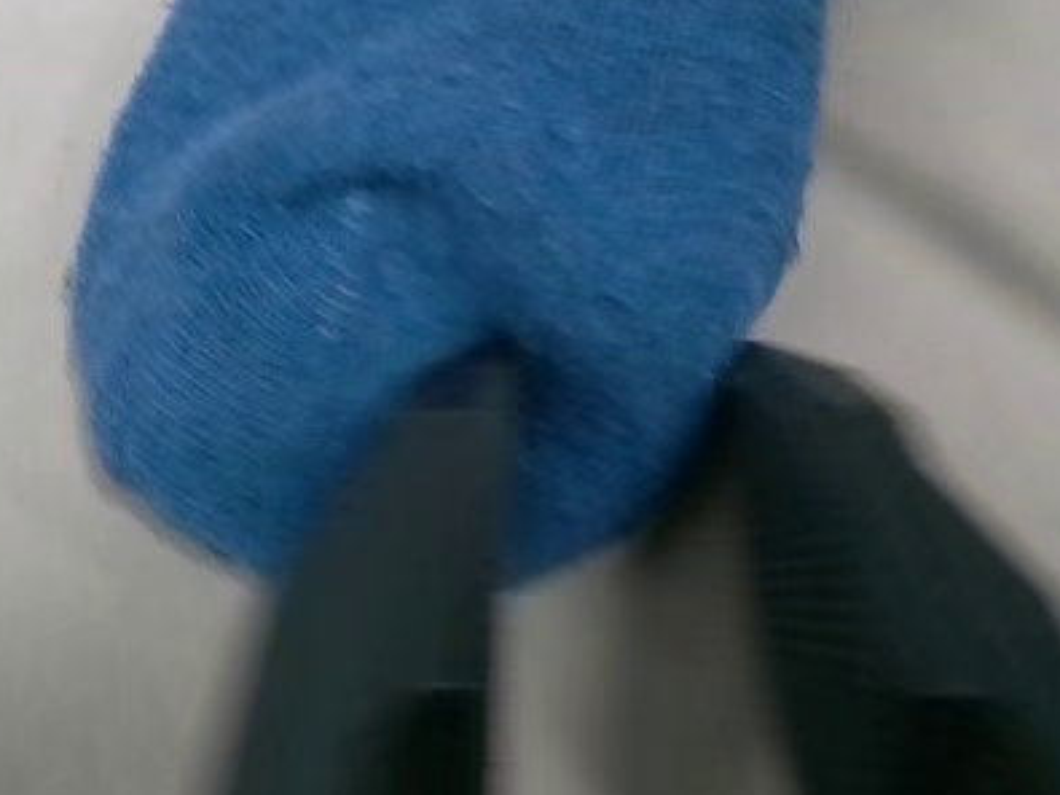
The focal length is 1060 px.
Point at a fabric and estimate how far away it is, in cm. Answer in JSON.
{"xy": [479, 81], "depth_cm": 10.8}
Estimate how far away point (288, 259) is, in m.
0.097
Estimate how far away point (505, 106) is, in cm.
10.5
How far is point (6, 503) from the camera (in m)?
0.101
